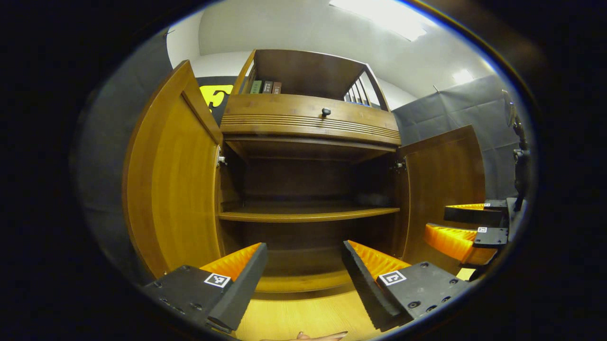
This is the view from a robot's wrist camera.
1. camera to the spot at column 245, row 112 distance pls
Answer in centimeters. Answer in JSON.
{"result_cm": 36.7}
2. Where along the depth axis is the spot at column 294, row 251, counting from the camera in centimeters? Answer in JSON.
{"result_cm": 63.7}
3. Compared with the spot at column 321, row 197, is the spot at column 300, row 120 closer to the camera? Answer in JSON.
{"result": true}
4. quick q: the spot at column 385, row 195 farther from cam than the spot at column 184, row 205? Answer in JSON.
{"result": true}
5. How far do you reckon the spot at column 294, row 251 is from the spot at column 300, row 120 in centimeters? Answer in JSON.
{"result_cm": 63.8}
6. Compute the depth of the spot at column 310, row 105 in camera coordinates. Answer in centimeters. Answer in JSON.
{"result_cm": 40.6}
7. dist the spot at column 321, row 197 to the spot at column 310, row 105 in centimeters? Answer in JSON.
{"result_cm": 48.6}
